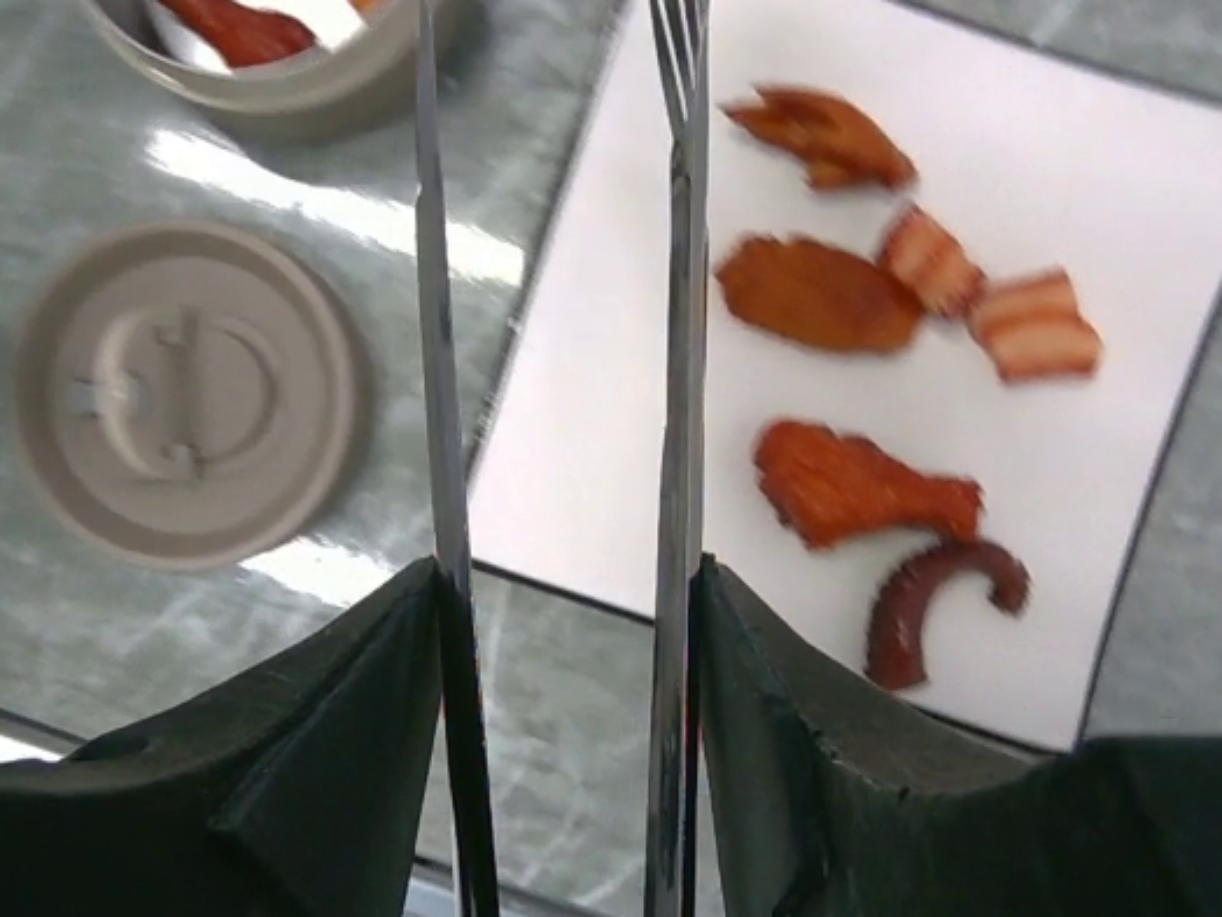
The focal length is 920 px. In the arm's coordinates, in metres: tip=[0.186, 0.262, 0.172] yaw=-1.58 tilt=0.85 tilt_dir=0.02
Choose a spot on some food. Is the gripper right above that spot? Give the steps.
Food: at (833, 488)
Spot straight below the gripper: (603, 519)
Gap right in the image ~ 0.070 m
Gap up in the image ~ 0.011 m
Image right, in the arm's axes = (cos(yaw), sin(yaw)) = (cos(-1.58), sin(-1.58)) = (-0.009, -1.000)
Image up, in the arm's axes = (-sin(yaw), cos(yaw)) = (1.000, -0.009)
Move = gap right * image right + gap up * image up = 0.070 * (-0.009, -1.000) + 0.011 * (1.000, -0.009) = (0.010, -0.070) m
Goal = tip + move = (0.186, 0.262) + (0.010, -0.070) = (0.196, 0.192) m
Distance to move = sqrt(0.010**2 + (-0.070)**2) = 0.071 m
Lined up (within 0.02 m)? 0.071 >= 0.02, so no
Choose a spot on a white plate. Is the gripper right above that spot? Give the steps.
White plate: at (1052, 159)
Spot straight below the gripper: (603, 519)
Gap right in the image ~ 0.145 m
Gap up in the image ~ 0.116 m
Image right, in the arm's axes = (cos(yaw), sin(yaw)) = (cos(-1.58), sin(-1.58)) = (-0.009, -1.000)
Image up, in the arm's axes = (-sin(yaw), cos(yaw)) = (1.000, -0.009)
Move = gap right * image right + gap up * image up = 0.145 * (-0.009, -1.000) + 0.116 * (1.000, -0.009) = (0.115, -0.146) m
Goal = tip + move = (0.186, 0.262) + (0.115, -0.146) = (0.301, 0.116) m
Distance to move = sqrt(0.115**2 + (-0.146)**2) = 0.186 m
Lined up (within 0.02 m)? 0.186 >= 0.02, so no
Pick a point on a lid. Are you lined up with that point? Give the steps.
Lid: at (192, 400)
Spot straight below the gripper: (603, 519)
Gap right in the image ~ -0.133 m
Gap up in the image ~ 0.038 m
Image right, in the arm's axes = (cos(yaw), sin(yaw)) = (cos(-1.58), sin(-1.58)) = (-0.009, -1.000)
Image up, in the arm's axes = (-sin(yaw), cos(yaw)) = (1.000, -0.009)
Move = gap right * image right + gap up * image up = -0.133 * (-0.009, -1.000) + 0.038 * (1.000, -0.009) = (0.039, 0.133) m
Goal = tip + move = (0.186, 0.262) + (0.039, 0.133) = (0.225, 0.395) m
Distance to move = sqrt(0.039**2 + 0.133**2) = 0.139 m
Lined up (within 0.02 m)? 0.139 >= 0.02, so no
